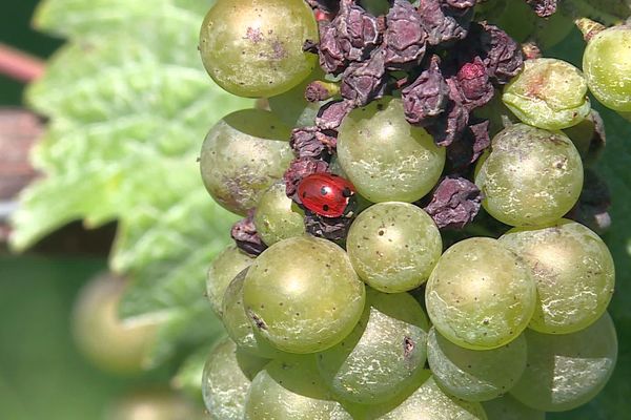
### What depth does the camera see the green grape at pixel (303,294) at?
~17.5 cm

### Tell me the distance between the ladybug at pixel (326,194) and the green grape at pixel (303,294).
~1.2 cm

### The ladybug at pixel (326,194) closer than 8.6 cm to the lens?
no

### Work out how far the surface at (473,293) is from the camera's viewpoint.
~17.2 cm

